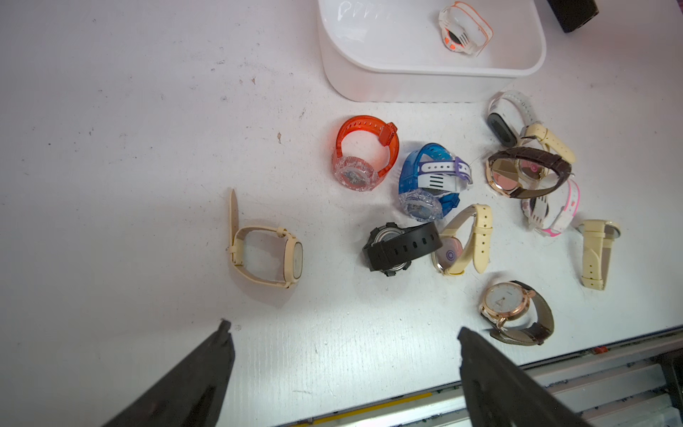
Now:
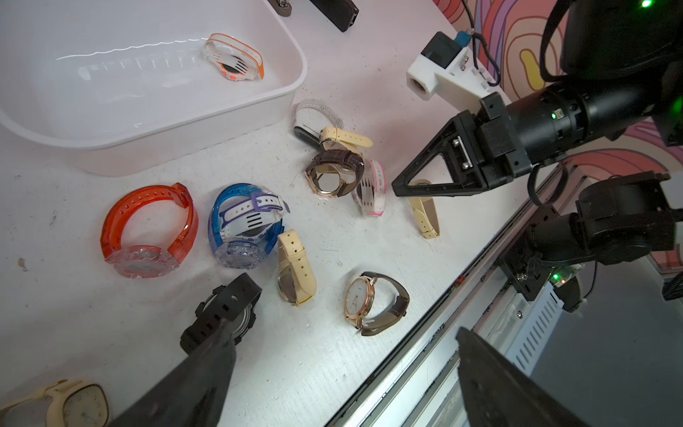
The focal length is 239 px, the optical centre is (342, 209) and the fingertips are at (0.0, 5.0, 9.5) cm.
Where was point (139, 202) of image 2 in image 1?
[358, 126]
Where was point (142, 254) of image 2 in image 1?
[363, 167]
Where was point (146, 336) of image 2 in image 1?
[332, 230]
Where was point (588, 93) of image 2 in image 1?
out of view
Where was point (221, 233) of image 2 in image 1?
[416, 179]
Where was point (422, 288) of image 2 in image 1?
[560, 330]
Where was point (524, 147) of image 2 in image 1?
out of view
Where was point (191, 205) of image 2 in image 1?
[396, 146]
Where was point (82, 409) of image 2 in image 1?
[296, 257]
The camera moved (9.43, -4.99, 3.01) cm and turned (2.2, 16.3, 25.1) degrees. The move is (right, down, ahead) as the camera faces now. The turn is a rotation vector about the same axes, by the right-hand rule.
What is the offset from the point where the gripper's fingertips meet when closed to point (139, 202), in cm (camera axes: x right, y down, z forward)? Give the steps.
Same point in image 1: (358, 126)
Lens distortion: small
Corrected for the turn = (358, 126) rotated by (-2.2, -16.3, -25.1) degrees = (255, 149)
Parallax in x = 255 - 139 = 116 px
Pixels from centre = 255 - 342 = -87 px
Depth = (focal length * move right - pixels from centre * move ahead) / parallax = (239 * 9.43 - (-87) * 3.01) / 116 = (2253.77 - (-261.87)) / 116 = 2515.64 / 116 = 21.7 cm
Right of the camera = (x - centre x) * depth / focal length = (139 - 342) * 21.7 / 239 = -18.4 cm
Down from the camera = (y - centre y) * depth / focal length = (202 - 209) * 21.7 / 239 = -0.6 cm
From the fingertips = (right, down, depth) - fingertips = (-18.4, -0.6, 21.7) - (0.0, 5.0, 9.5) = (-18.4, -5.6, 12.2) cm
Would closing now pinch that exact spot? no
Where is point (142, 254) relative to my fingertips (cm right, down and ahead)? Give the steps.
Same point in image 1: (363, 167)
Lens distortion: small
Corrected for the turn = (363, 167) rotated by (-2.2, -16.3, -25.1) degrees = (278, 185)
Parallax in x = 278 - 142 = 136 px
Pixels from centre = 278 - 342 = -64 px
Depth = (focal length * move right - pixels from centre * move ahead) / parallax = (239 * 9.43 - (-64) * 3.01) / 136 = (2253.77 - (-192.64)) / 136 = 2446.41 / 136 = 18.0 cm
Right of the camera: about -15.1 cm
Down from the camera: about 3.2 cm
From the fingertips = (right, down, depth) - fingertips = (-15.1, 3.2, 18.0) - (0.0, 5.0, 9.5) = (-15.1, -1.8, 8.5) cm
Would closing now pinch that exact spot? no
